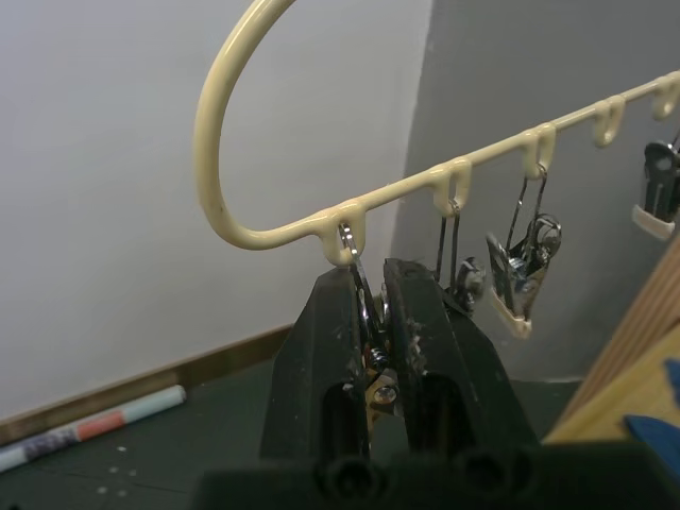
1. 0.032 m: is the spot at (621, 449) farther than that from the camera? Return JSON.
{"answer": true}
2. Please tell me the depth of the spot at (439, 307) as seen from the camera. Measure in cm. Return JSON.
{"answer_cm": 7.7}
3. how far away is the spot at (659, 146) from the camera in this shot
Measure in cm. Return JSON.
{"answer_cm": 18.7}
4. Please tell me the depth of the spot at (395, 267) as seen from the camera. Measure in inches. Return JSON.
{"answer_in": 3.8}
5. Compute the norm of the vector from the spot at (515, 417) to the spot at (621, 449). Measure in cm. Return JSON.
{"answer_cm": 1.5}
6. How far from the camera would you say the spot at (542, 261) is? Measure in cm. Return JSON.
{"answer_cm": 19.4}
